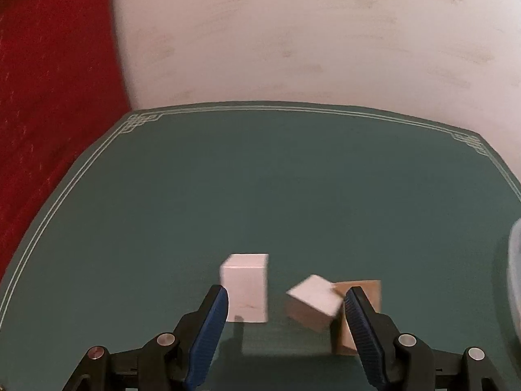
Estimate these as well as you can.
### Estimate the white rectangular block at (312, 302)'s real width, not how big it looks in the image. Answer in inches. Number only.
1.2

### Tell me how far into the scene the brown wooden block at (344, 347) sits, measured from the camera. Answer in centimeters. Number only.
13.6

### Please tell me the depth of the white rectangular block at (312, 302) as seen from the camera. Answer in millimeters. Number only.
140

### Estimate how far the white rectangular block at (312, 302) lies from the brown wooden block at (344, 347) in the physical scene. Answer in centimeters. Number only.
3.5

